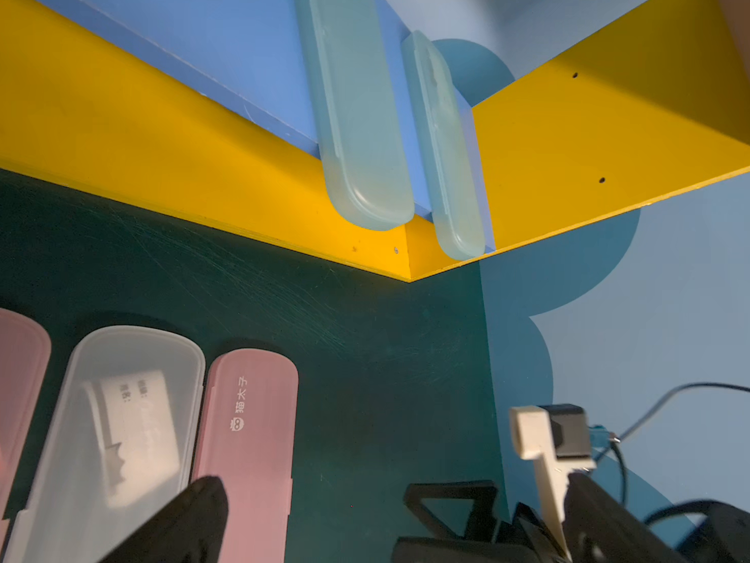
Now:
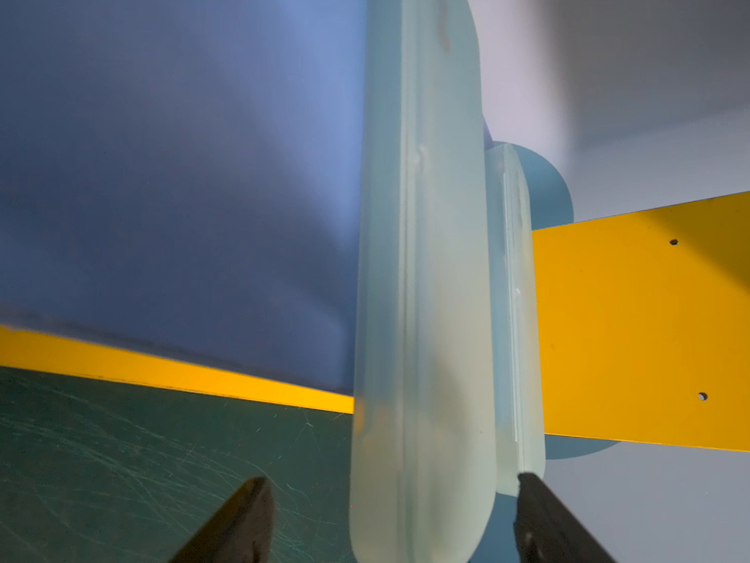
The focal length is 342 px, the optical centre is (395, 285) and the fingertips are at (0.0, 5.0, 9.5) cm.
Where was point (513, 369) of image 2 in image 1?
[436, 170]
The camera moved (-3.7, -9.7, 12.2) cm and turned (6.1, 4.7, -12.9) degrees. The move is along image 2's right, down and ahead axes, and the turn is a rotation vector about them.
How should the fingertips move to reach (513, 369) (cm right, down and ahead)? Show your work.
Same point in image 1: (436, 170)
Lens distortion: small, but non-square pixels can throw off triangulation
Depth ≈ 19.3 cm
Right of the camera ≈ 6.6 cm
Down from the camera ≈ 4.4 cm
Offset = (right, down, depth) - fingertips = (6.6, 4.4, 19.3) - (0.0, 5.0, 9.5) = (6.6, -0.6, 9.8) cm
Between the fingers? no
